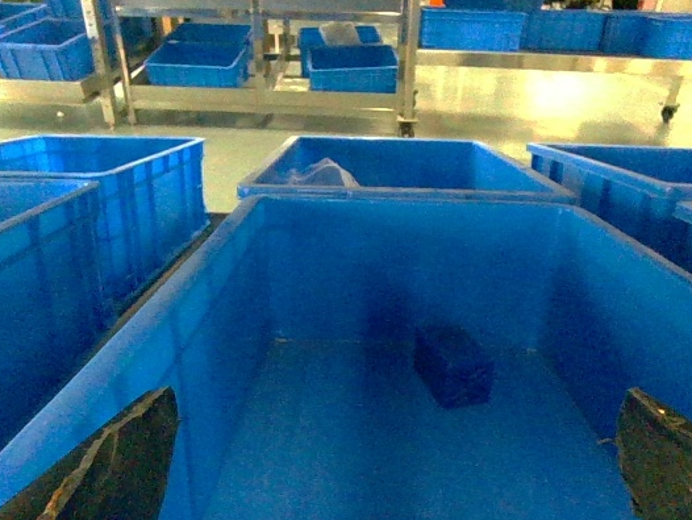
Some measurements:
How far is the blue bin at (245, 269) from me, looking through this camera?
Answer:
Approx. 43.9 centimetres.
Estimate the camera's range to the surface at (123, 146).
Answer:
Approx. 98.6 centimetres.
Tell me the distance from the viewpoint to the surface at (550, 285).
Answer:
Approx. 51.8 centimetres.
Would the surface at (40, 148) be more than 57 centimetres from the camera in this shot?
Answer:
Yep.
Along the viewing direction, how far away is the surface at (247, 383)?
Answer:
Approx. 45.7 centimetres.
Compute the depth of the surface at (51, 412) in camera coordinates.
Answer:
Approx. 18.2 centimetres.
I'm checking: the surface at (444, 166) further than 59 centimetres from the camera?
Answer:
Yep.
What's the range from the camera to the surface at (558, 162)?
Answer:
Approx. 82.5 centimetres.
